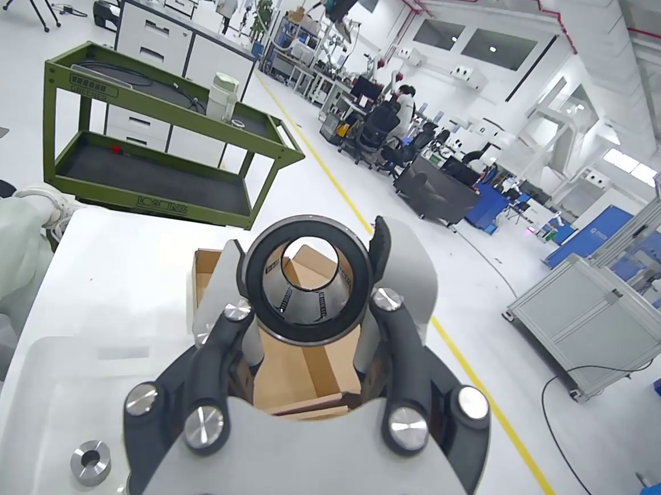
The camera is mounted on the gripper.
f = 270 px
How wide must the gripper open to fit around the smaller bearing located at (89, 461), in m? About 0.041 metres
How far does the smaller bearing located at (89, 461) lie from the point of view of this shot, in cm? About 27.7 centimetres
